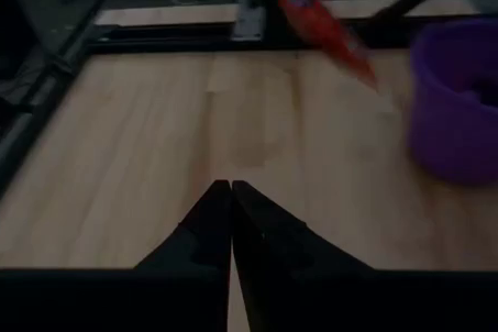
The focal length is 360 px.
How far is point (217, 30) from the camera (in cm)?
67.7
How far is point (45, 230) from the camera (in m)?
0.42
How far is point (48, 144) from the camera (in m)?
0.53
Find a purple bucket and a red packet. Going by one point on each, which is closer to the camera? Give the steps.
Purple bucket: pixel (476, 139), depth ≈ 33.3 cm
Red packet: pixel (322, 31), depth ≈ 16.6 cm
Comparison: 16.6 < 33.3
Answer: red packet
